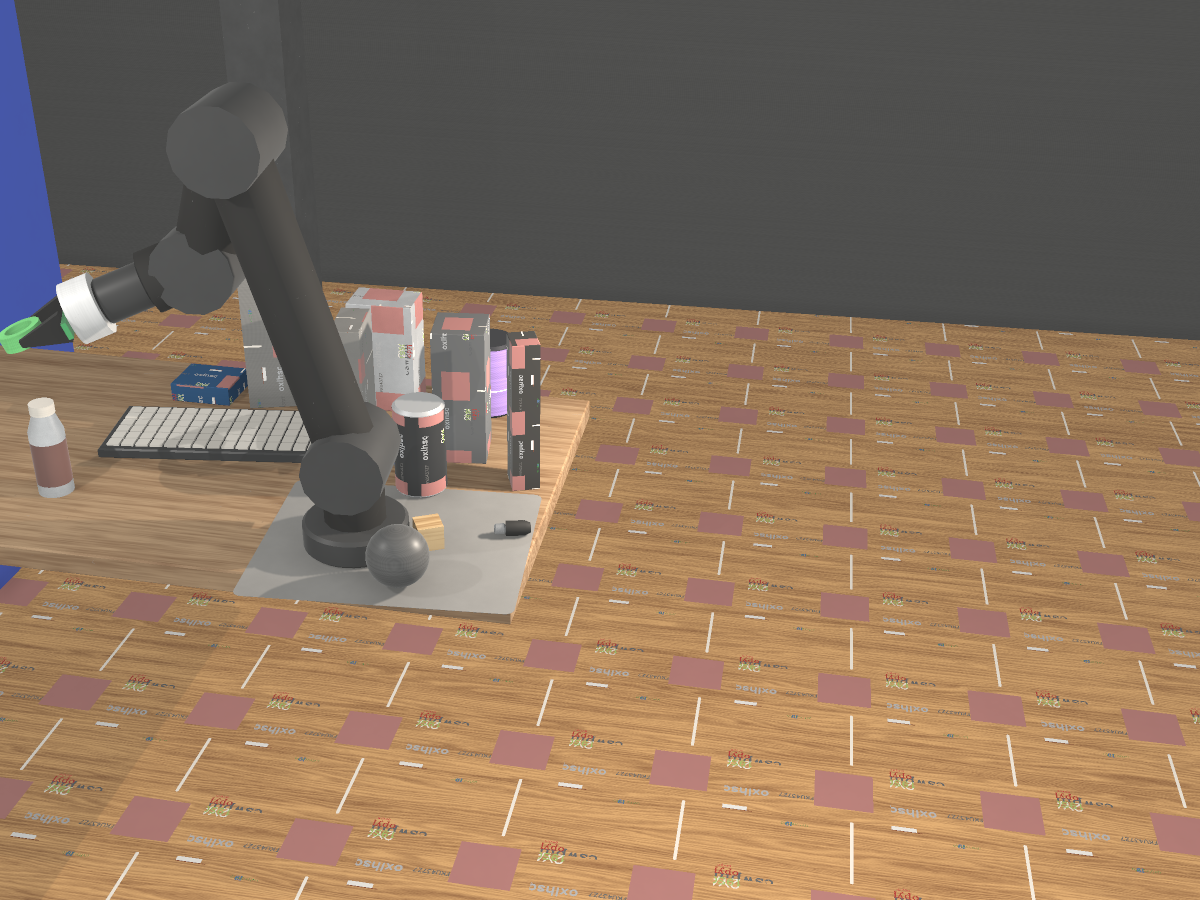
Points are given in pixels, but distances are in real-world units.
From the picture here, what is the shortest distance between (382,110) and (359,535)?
122.34 inches

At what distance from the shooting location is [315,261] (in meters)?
2.857

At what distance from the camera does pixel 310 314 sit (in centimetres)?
146.9

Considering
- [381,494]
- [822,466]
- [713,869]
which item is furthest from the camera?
[822,466]

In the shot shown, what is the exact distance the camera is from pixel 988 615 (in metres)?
3.031

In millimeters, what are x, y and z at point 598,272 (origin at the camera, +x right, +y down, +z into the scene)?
(-5, -599, 4587)

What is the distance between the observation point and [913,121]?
4.233 metres

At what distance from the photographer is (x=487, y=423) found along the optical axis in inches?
71.24

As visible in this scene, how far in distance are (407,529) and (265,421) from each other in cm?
43.8

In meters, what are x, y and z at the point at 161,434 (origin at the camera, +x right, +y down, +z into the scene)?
(-0.590, -0.021, 1.827)

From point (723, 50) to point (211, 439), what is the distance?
2824mm

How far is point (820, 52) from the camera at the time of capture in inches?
164.10

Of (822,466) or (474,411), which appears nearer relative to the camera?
(474,411)

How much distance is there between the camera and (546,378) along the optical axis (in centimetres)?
406.9

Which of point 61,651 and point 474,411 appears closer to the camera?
point 474,411

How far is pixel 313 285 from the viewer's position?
4.819ft

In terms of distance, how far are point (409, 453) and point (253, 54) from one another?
1.239 metres
